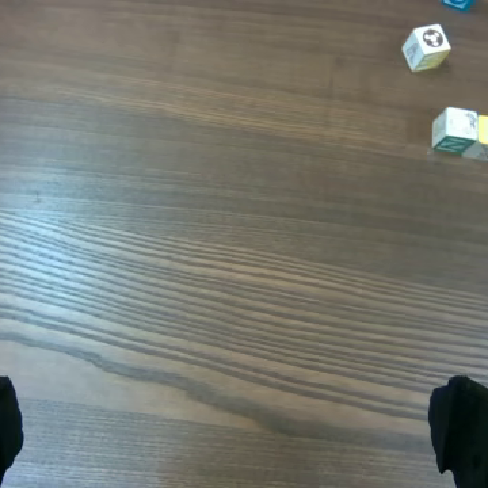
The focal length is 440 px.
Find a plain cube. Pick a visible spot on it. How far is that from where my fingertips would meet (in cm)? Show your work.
Where the fingertips would meet: at (228, 400), depth ≈ 9.5 cm
Plain cube: at (453, 130), depth ≈ 40.8 cm
Forward = object depth - fingertip depth = 40.8 - 9.5 = 31.3 cm
Right of the fingertips ≈ 20.6 cm
Down from the fingertips ≈ -14.0 cm
Straight-line distance = sqrt(forward^2 + right^2 + down^2) = sqrt(31.3^2 + 20.6^2 + (-14.0)^2) = 40.0 cm
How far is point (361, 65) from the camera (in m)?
0.454
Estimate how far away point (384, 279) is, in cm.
39.8
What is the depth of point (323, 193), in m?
0.417
